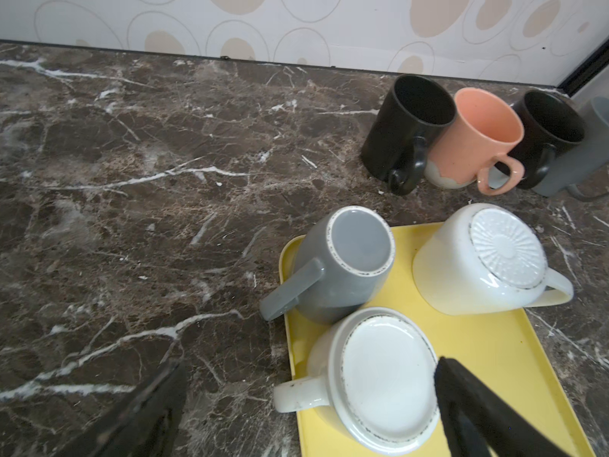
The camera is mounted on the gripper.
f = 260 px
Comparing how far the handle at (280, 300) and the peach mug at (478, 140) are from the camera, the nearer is the handle.
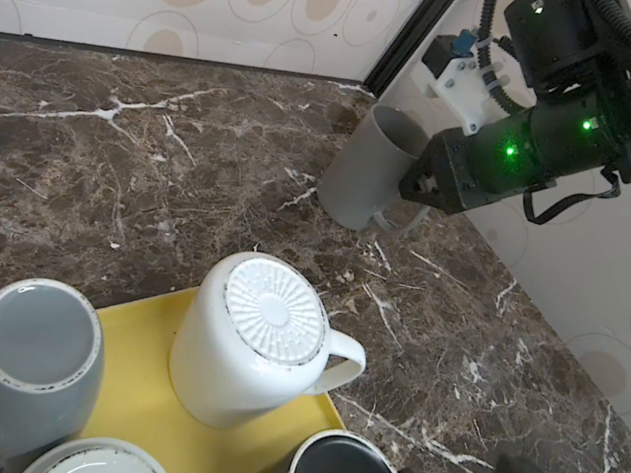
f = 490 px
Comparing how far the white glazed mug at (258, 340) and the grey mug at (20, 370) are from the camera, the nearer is the grey mug.
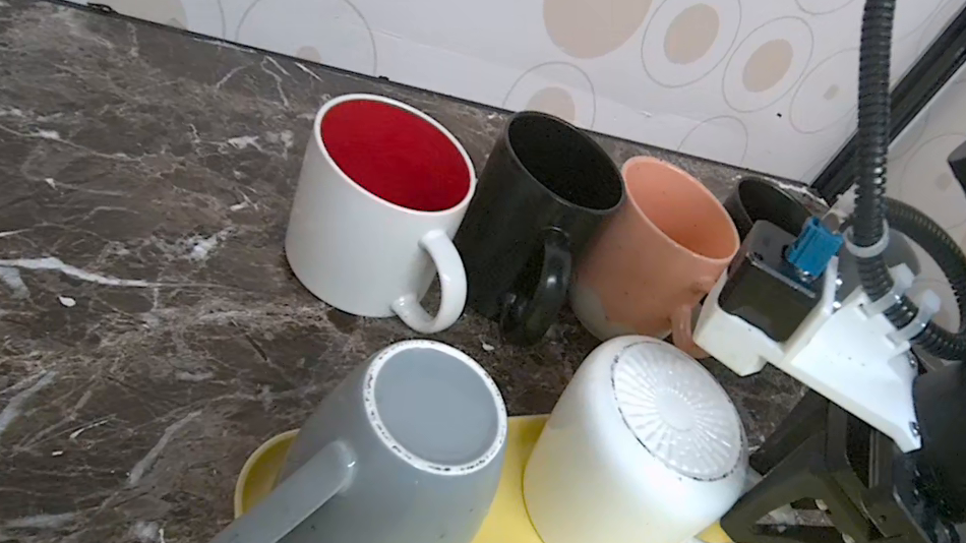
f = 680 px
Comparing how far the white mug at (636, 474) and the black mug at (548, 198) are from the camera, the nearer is the white mug.
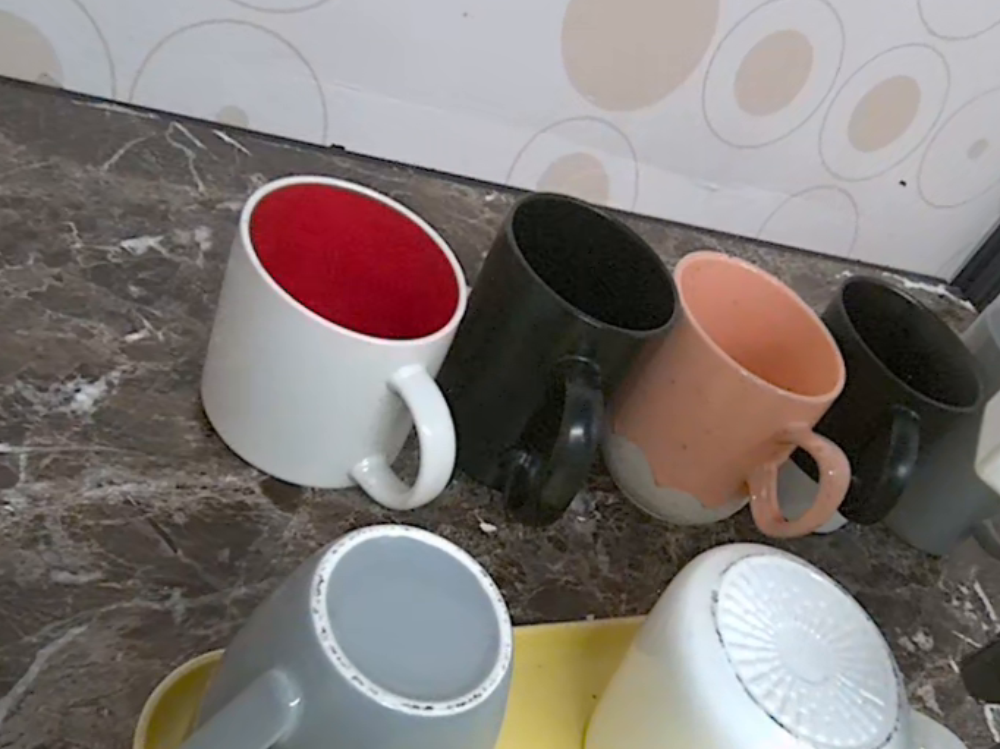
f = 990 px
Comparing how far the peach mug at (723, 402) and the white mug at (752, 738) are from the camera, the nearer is the white mug.
